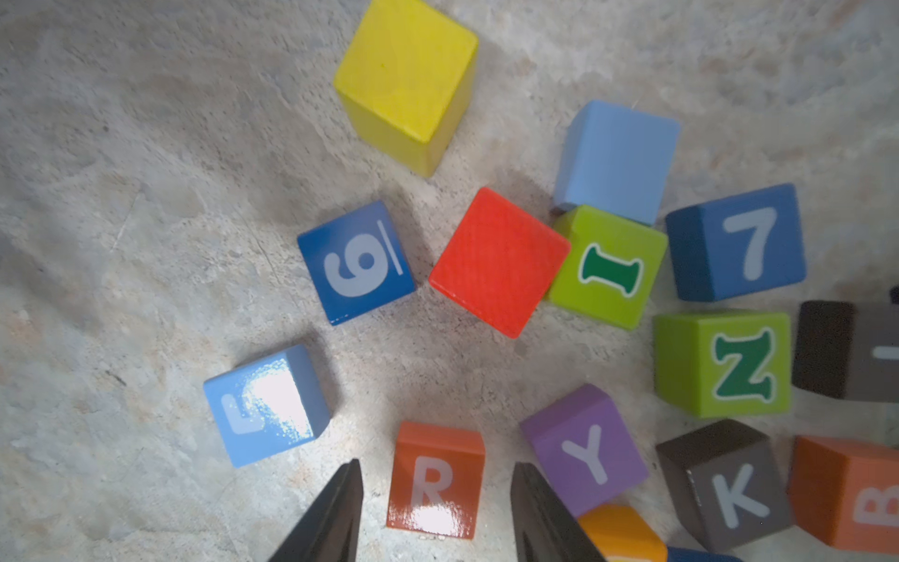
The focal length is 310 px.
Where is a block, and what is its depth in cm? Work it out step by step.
Pixel: (497, 266)
Edges: (453, 234), (545, 292)
Span in pixels = √((545 − 453)² + (292 − 234)²) = 109 px
Physical span ≈ 3.0 cm
Depth = focal length × physical span ÷ span in pixels = 310 × 3.0 ÷ 109 = 8.5 cm
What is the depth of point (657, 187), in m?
0.101
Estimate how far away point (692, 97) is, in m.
0.116
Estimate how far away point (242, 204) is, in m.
0.121
